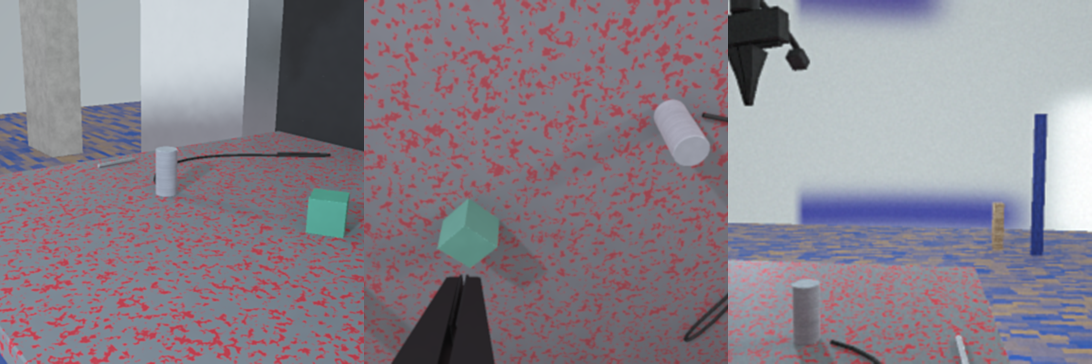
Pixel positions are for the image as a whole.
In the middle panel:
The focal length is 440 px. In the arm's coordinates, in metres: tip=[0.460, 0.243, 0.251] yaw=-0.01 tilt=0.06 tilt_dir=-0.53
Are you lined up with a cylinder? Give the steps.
Cylinder: at (680, 133)
Where the gripper would land: (500, 6)
Offset right in the picture: about 0.163 m
Offset up in the picture: about -0.095 m
Picture right, in the arm's axes = (cos(yaw), sin(yaw)) = (cos(-0.01), sin(-0.01)) = (1.000, -0.010)
Picture up, in the arm's axes = (-sin(yaw), cos(yaw)) = (0.010, 1.000)
Move = offset right * picture right + offset up * picture up = 0.163 * (1.000, -0.010) + (-0.095) * (0.010, 1.000) = (0.162, -0.097) m
Goal = tip + move = (0.460, 0.243) + (0.162, -0.097) = (0.622, 0.146) m
Distance to move = sqrt(0.162^2 + (-0.097)^2) = 0.189 m
Lined up (within 0.02 m)? 0.189 >= 0.02, so no
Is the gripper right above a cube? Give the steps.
Cube: at (469, 234)
Where the gripper would land: (500, 6)
Offset right in the picture: about -0.044 m
Offset up in the picture: about -0.229 m
Picture right, in the arm's axes = (cos(yaw), sin(yaw)) = (cos(-0.01), sin(-0.01)) = (1.000, -0.010)
Picture up, in the arm's axes = (-sin(yaw), cos(yaw)) = (0.010, 1.000)
Move = offset right * picture right + offset up * picture up = -0.044 * (1.000, -0.010) + (-0.229) * (0.010, 1.000) = (-0.046, -0.229) m
Goal = tip + move = (0.460, 0.243) + (-0.046, -0.229) = (0.414, 0.014) m
Distance to move = sqrt((-0.046)^2 + (-0.229)^2) = 0.234 m
Lined up (within 0.02 m)? 0.234 >= 0.02, so no
